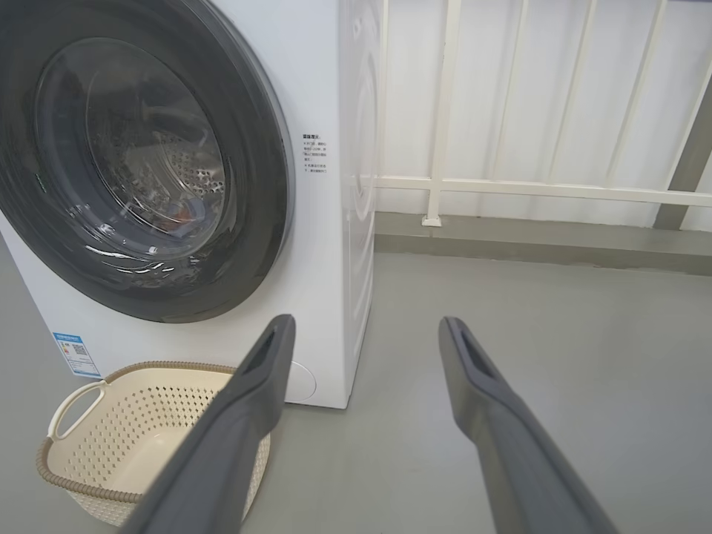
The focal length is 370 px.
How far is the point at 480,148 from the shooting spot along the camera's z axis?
1.115m

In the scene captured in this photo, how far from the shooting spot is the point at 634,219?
1186 millimetres

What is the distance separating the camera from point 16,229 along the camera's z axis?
20.17 inches

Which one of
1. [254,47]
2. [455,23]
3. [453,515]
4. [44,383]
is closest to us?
[254,47]

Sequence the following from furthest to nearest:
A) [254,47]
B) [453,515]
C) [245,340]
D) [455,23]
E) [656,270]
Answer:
[656,270]
[455,23]
[245,340]
[453,515]
[254,47]

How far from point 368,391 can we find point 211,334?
0.302m

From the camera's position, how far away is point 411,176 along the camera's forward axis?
115.6cm

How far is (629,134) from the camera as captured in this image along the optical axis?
1.041 meters

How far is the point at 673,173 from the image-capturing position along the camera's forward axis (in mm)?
1061

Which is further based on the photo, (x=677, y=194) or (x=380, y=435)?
(x=677, y=194)

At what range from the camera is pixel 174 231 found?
0.554 meters

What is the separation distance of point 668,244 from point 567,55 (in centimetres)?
65.1

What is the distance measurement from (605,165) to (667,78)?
0.877ft

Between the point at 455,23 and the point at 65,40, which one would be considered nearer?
the point at 65,40

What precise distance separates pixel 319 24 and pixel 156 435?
2.137ft

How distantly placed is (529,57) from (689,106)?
0.476 metres

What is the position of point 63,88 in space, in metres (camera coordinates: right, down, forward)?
(-0.381, -0.233, 0.456)

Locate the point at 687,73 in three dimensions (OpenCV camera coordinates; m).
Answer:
(0.910, -0.532, 0.956)

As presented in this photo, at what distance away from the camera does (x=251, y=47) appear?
1.285ft

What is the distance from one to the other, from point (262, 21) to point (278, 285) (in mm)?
323

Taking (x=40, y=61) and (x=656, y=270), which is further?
(x=656, y=270)

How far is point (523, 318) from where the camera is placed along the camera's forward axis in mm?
906

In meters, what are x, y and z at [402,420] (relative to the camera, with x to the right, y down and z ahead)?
(0.080, 0.265, 0.630)
